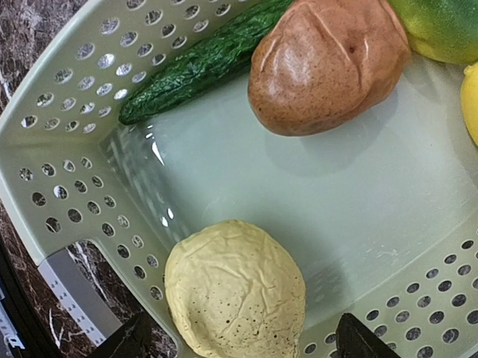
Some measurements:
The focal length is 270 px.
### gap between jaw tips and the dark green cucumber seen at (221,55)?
4.9 in

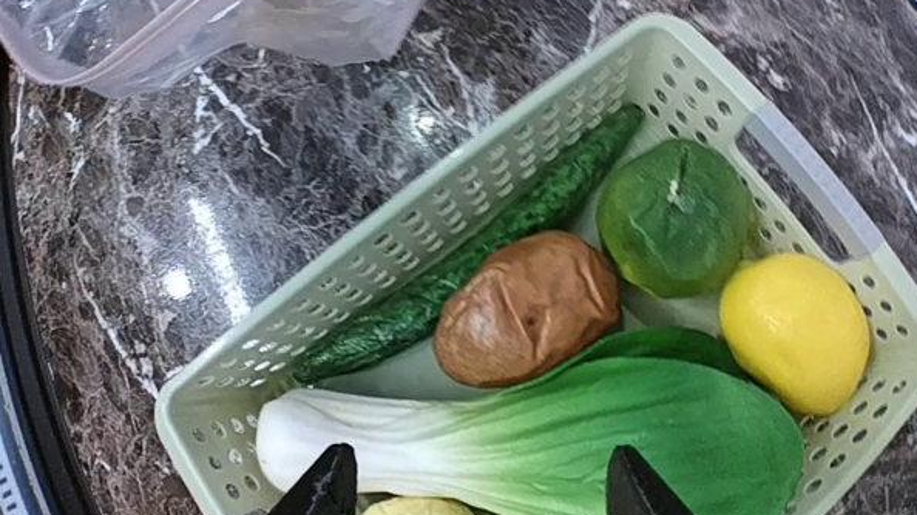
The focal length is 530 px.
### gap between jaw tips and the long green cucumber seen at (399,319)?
6.3 in

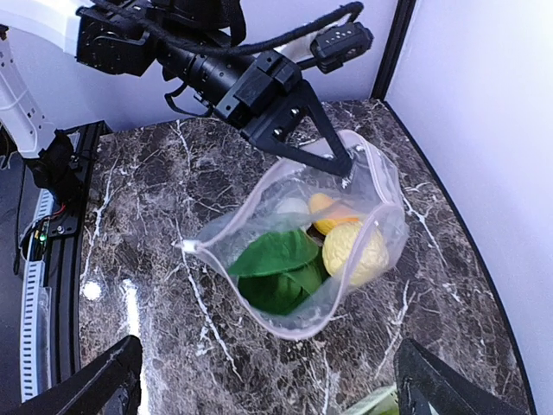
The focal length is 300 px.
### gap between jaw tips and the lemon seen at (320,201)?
7.2 in

